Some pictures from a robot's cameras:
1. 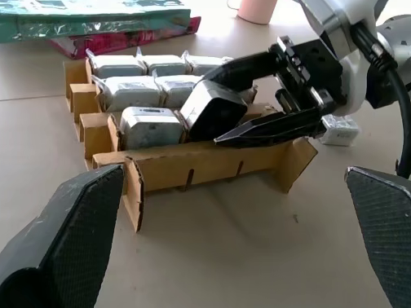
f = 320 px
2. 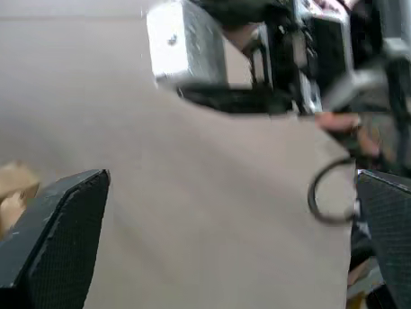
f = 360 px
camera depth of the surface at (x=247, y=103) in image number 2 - 20.7 cm
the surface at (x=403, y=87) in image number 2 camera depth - 18.6 cm
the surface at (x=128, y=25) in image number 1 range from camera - 37.9 cm
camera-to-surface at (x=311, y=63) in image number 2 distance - 21.0 cm
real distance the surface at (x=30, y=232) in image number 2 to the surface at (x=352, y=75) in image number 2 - 19.3 cm
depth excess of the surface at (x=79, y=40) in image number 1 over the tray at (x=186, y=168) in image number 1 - 12.4 cm
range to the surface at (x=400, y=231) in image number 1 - 7.4 cm
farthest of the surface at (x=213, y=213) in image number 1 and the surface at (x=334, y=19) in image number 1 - The surface at (x=213, y=213) in image number 1
